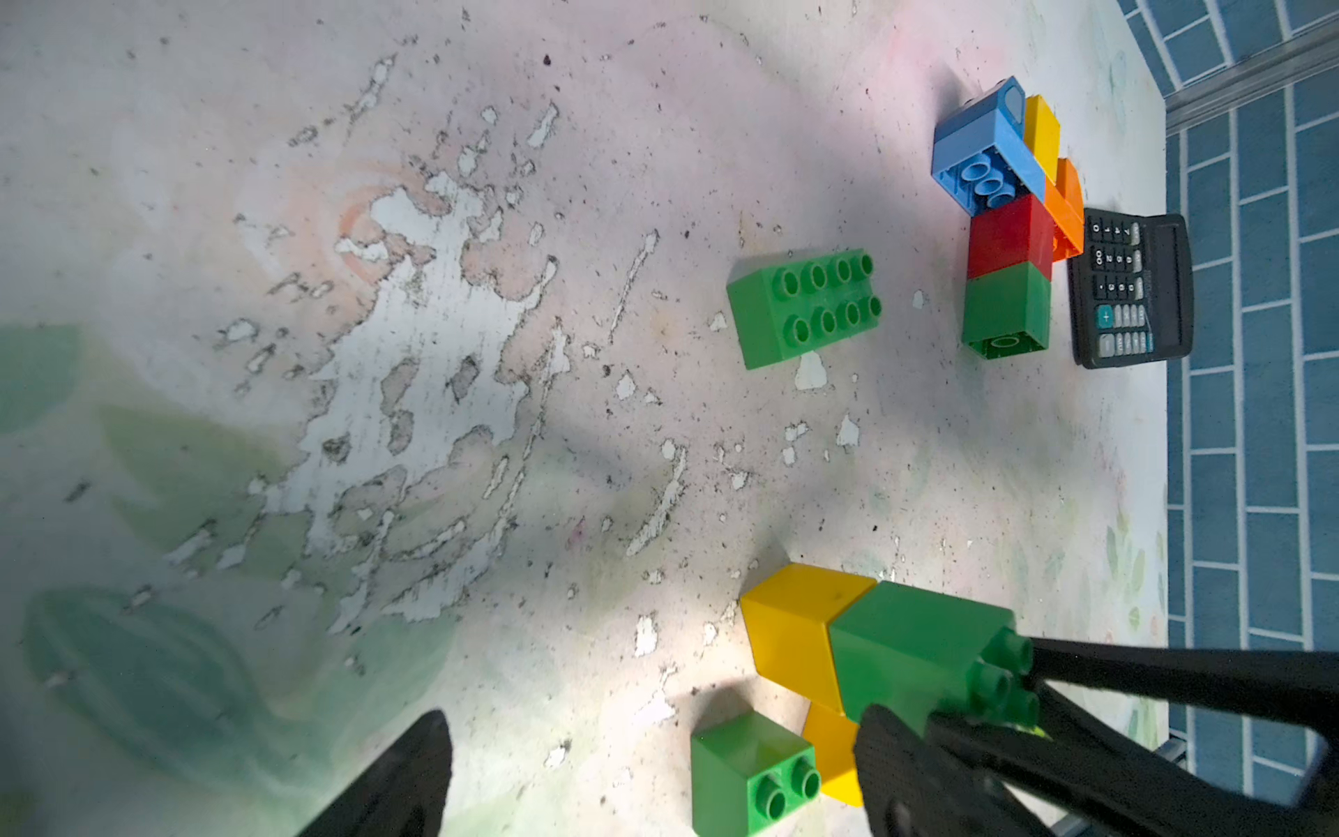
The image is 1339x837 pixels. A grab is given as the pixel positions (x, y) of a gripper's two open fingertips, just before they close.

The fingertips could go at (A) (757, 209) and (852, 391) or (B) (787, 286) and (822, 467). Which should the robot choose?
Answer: A

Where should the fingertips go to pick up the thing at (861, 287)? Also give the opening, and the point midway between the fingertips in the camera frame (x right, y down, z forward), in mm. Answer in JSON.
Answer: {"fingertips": [[782, 239], [813, 377]], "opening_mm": 53, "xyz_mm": [59, -53, 192]}

